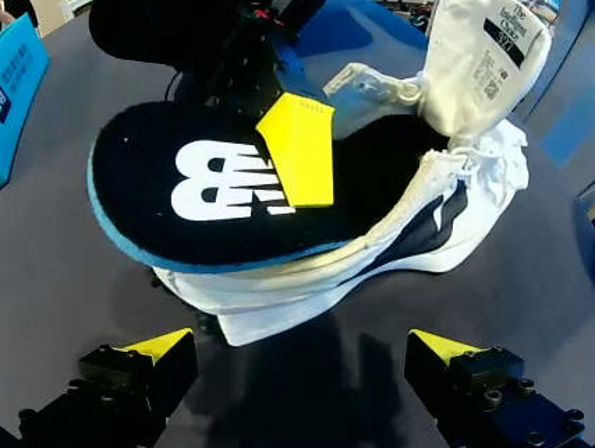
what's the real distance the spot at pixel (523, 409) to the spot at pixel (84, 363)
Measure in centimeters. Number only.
11.5
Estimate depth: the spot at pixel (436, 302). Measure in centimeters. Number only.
18.9
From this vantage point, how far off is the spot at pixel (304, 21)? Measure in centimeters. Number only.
12.5
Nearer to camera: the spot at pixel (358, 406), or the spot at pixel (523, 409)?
spot at pixel (523, 409)
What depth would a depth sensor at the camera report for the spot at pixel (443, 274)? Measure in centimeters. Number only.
19.9
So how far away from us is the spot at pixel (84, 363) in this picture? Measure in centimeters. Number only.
6.2
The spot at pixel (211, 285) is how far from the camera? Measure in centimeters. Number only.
11.6
